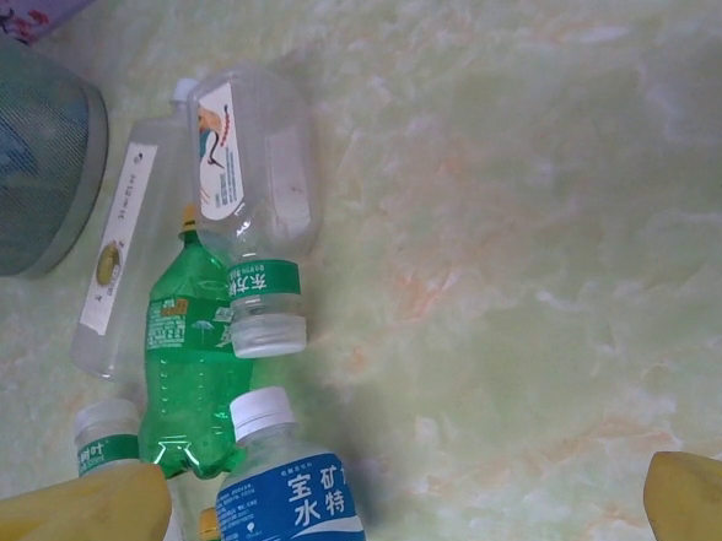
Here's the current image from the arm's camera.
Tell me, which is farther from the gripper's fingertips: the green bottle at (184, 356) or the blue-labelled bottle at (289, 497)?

the green bottle

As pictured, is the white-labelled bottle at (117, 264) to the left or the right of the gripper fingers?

left

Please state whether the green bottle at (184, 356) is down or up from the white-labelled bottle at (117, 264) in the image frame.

down

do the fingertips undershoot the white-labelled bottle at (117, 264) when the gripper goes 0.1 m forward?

yes

